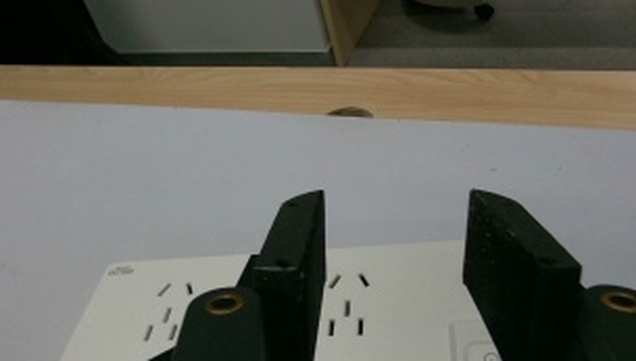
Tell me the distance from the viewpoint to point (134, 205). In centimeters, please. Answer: Around 32.7 centimeters.
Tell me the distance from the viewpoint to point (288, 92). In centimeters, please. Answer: Around 42.6 centimeters.
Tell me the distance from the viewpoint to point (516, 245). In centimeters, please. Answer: Around 7.6 centimeters.
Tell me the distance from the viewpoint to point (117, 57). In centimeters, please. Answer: Around 154.6 centimeters.
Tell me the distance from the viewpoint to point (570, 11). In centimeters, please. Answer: Around 151.4 centimeters.
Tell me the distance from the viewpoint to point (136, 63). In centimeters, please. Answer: Around 169.4 centimeters.
